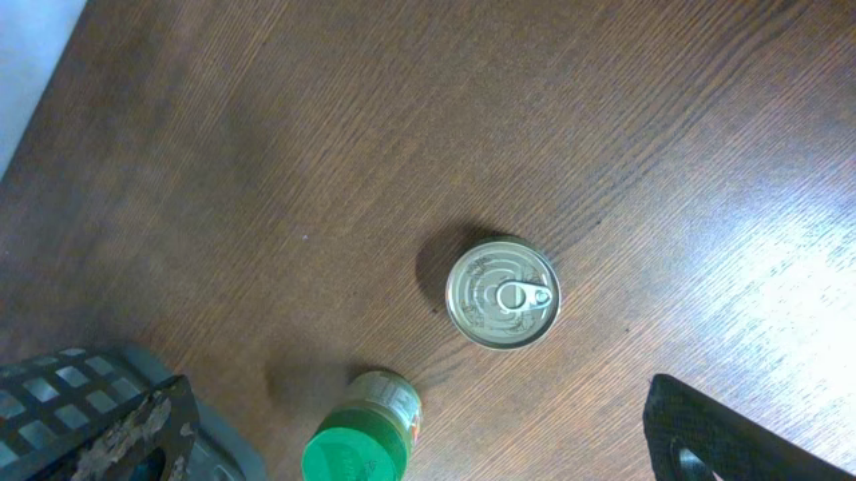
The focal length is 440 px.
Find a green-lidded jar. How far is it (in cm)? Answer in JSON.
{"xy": [361, 445], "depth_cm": 27.4}
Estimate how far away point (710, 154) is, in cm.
28.0
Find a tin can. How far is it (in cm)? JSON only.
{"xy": [503, 295], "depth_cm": 29.1}
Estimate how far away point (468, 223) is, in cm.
31.9
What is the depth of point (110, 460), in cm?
6.8
